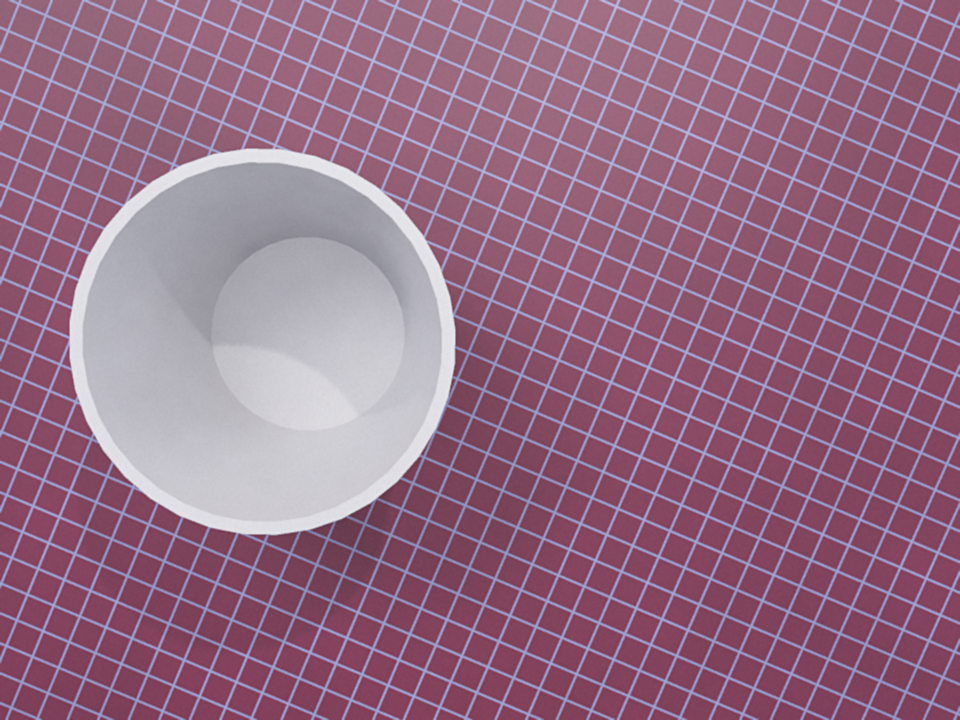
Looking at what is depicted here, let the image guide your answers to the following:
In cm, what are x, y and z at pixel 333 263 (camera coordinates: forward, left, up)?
(35.2, 4.3, 2.8)

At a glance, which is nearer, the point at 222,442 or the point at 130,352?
the point at 130,352

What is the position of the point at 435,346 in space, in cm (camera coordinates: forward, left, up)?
(28.9, 1.1, 0.3)

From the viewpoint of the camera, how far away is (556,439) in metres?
0.359

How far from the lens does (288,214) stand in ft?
1.066

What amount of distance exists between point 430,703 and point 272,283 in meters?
0.135

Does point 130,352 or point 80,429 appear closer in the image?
point 130,352

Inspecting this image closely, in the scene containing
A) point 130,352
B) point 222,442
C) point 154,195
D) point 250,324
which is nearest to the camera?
point 154,195

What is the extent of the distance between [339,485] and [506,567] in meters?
0.083

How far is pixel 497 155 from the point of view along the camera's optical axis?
1.163 feet

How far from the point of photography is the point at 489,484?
0.359 meters

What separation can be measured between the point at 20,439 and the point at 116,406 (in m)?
0.086

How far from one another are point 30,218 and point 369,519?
13.5 centimetres

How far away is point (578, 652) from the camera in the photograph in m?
0.362

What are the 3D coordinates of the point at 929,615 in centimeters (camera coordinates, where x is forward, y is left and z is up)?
(36.1, -13.5, -7.7)

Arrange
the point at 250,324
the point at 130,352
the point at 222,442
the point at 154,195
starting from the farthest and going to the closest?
the point at 250,324 > the point at 222,442 > the point at 130,352 > the point at 154,195

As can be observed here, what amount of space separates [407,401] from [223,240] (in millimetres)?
69

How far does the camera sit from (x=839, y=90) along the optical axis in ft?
1.159

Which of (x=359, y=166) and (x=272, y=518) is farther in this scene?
(x=359, y=166)

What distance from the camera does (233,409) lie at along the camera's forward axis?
346 millimetres

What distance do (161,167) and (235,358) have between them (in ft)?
0.199

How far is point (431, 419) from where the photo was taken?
0.918 ft

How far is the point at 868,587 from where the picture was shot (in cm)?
36.1
